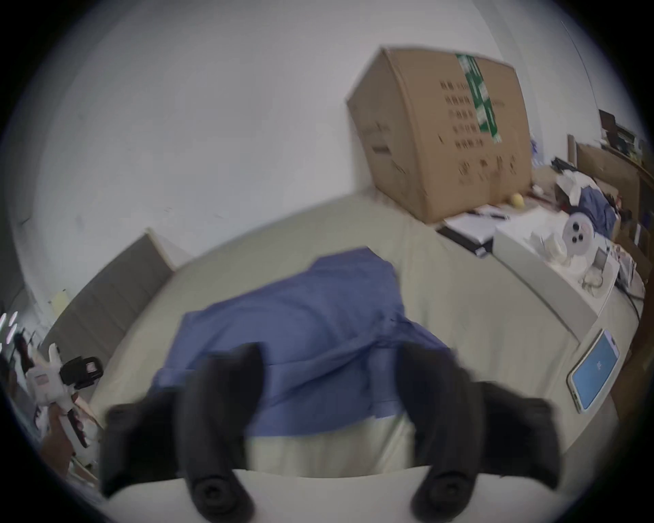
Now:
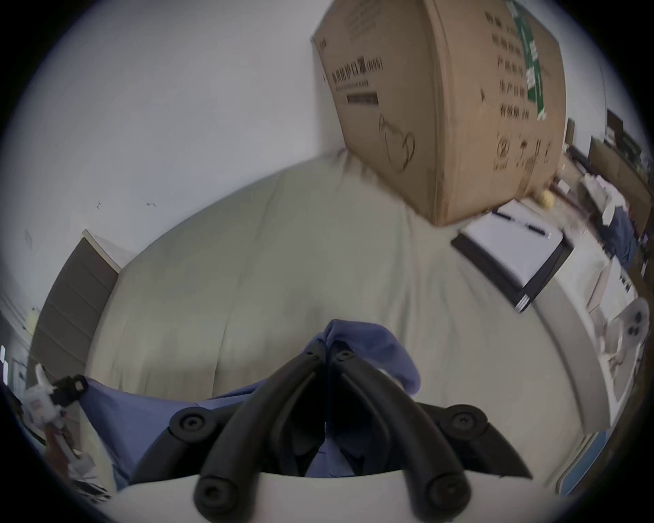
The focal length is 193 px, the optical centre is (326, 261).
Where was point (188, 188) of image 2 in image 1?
[252, 209]
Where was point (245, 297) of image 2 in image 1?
[308, 263]
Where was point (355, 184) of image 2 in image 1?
[379, 207]
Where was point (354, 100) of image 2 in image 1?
[377, 151]
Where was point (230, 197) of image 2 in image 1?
[287, 219]
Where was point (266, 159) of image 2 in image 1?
[315, 193]
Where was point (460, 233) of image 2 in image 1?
[442, 225]
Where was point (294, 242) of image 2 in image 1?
[340, 237]
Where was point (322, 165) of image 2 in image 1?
[357, 198]
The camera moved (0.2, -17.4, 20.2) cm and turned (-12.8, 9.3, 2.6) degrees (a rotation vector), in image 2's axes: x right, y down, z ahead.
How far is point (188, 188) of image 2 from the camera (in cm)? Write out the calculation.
In image 1: (252, 209)
Lens distortion: too large to triangulate
Estimated depth ≈ 67.3 cm
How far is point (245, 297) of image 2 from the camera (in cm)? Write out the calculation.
In image 1: (308, 263)
Lens distortion: small
Without the rotation = (308, 263) rotated by (12.8, -9.3, -2.6) degrees = (274, 220)
Shift in y = 220 − 297 = -77 px
Pixels from centre = 220 − 261 = -41 px
Depth = (focal length × move down − pixels from centre × move ahead) / shift = (193 × (-17.4) − (-41) × 20.2) / (-77) = (-3358.2 − (-828.2)) / (-77) = -2530 / (-77) = 32.9 cm
